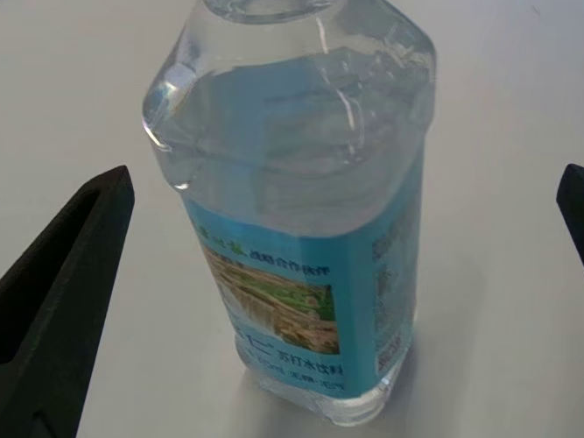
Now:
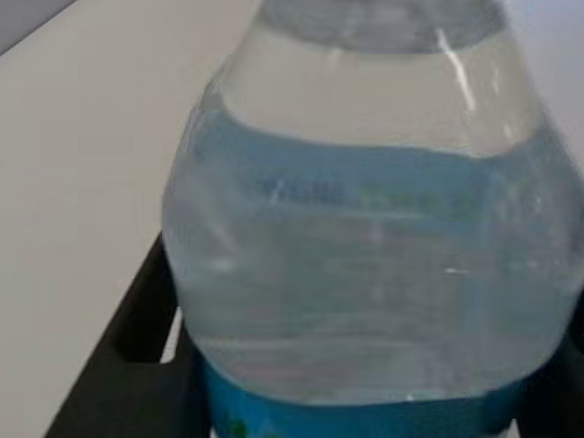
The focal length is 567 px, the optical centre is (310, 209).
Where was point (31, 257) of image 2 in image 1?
[31, 175]
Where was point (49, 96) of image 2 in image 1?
[40, 39]
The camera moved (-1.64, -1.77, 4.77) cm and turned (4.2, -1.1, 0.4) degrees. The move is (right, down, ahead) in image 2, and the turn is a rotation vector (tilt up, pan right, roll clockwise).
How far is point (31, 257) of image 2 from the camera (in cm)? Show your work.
In image 1: (31, 175)
Lens distortion: small
With the camera's turn undone = (31, 175) rotated by (-4.2, 1.1, -0.4) degrees = (45, 219)
Shift in y = 219 - 257 = -38 px
Pixels from centre = 219 - 209 = 10 px
Depth = (focal length · move down - pixels from centre · move ahead) / shift = (567 · (-1.77) - 10 · 4.77) / (-38) = (-1003.59 - 47.7) / (-38) = -1051.29 / (-38) = 27.7 cm
